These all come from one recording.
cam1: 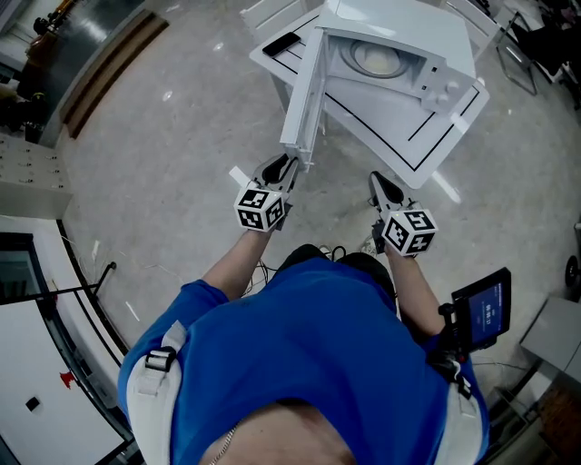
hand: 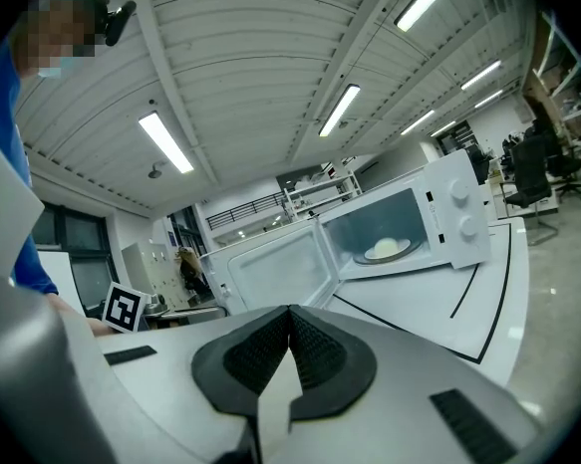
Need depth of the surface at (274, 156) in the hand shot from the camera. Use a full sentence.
The distance from the camera to the surface at (274, 156) in the hand shot is 348 cm.

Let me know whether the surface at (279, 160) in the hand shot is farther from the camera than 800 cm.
no

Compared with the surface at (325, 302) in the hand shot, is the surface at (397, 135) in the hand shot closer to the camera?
no

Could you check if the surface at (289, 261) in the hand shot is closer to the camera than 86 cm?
yes

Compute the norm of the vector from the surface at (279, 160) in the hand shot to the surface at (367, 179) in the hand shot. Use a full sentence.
The vector from the surface at (279, 160) in the hand shot to the surface at (367, 179) in the hand shot has a length of 322 cm.

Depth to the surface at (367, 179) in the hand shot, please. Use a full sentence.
Seen from the camera, the surface at (367, 179) in the hand shot lies at a depth of 487 cm.

